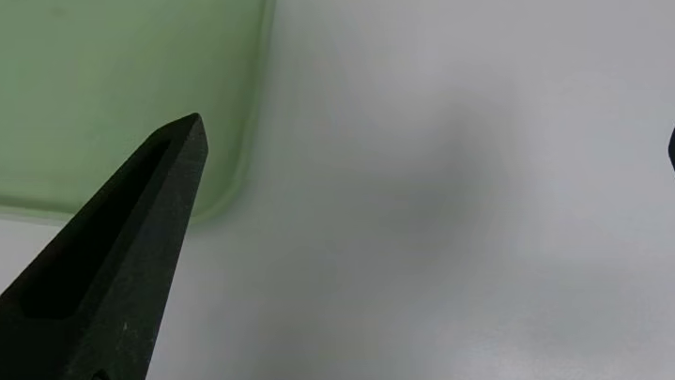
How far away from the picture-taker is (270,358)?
0.821 ft

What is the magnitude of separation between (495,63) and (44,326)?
219mm

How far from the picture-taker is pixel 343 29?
265 millimetres

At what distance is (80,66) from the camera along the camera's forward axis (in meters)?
0.276

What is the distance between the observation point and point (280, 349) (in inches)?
9.86

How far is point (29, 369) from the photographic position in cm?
6.9

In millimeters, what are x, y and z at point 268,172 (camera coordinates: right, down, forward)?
(-28, -8, 260)

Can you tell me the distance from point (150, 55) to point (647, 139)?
216 mm

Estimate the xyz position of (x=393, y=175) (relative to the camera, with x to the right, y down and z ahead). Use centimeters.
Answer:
(2.4, -0.6, 25.4)

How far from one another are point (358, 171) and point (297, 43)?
2.49 inches

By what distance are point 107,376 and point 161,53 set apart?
215 millimetres

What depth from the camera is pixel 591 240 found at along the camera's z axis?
0.240 m

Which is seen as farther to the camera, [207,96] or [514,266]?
[207,96]

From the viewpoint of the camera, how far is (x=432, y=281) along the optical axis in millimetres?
246

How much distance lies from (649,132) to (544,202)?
0.174ft

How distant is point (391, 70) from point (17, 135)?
165 mm

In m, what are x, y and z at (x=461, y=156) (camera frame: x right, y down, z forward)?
(0.052, -0.014, 0.251)

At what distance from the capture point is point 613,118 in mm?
246

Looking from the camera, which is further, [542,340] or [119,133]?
[119,133]

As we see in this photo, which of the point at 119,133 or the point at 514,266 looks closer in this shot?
the point at 514,266

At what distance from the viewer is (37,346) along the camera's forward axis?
7.2 cm
